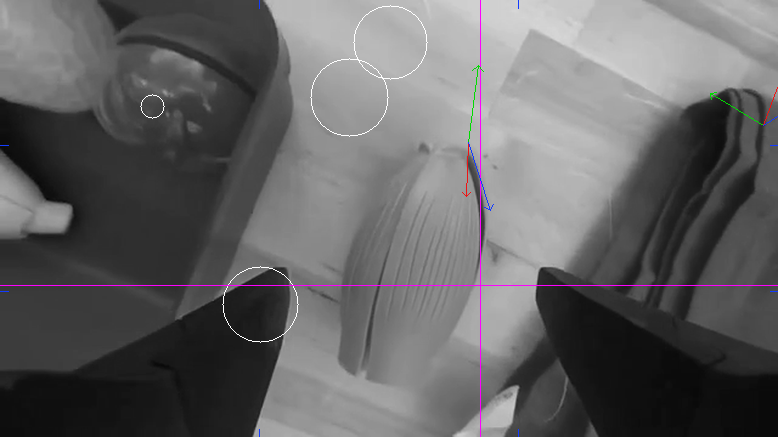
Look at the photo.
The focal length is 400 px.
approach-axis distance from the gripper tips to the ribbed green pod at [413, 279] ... 0.035 m
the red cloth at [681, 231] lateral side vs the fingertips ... Right
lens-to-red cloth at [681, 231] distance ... 0.175 m
